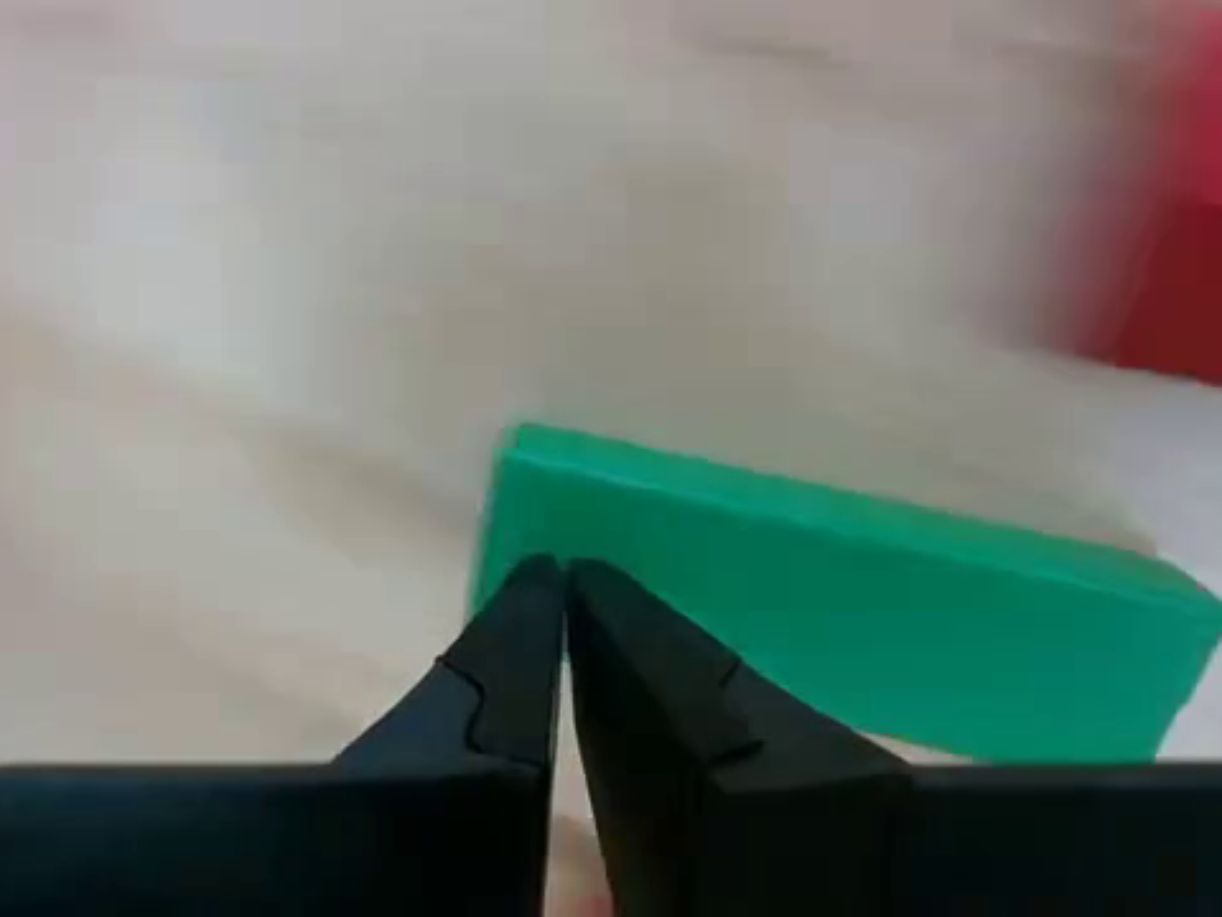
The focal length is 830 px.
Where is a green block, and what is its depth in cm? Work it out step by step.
Position in the image: (994, 640)
Edge pixels: (484, 531), (1193, 685)
Size in the image = sqrt((1193 - 484)^2 + (685 - 531)^2) = 726 px
Physical size ≈ 9.6 cm
Distance = focal length * physical size / size in the image = 830 * 9.6 / 726 = 11.0 cm
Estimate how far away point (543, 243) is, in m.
0.111
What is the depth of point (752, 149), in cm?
10.4
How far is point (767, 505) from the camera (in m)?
0.110
